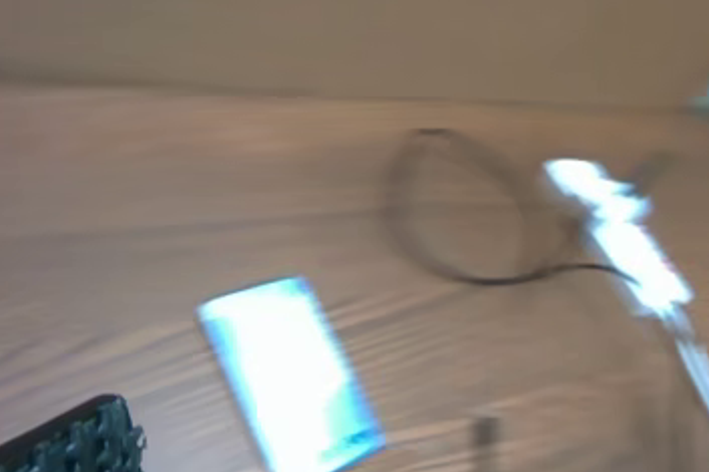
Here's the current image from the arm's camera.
**Please report the distance between the fingertips and the phone at pixel (310, 414).**
41.3cm

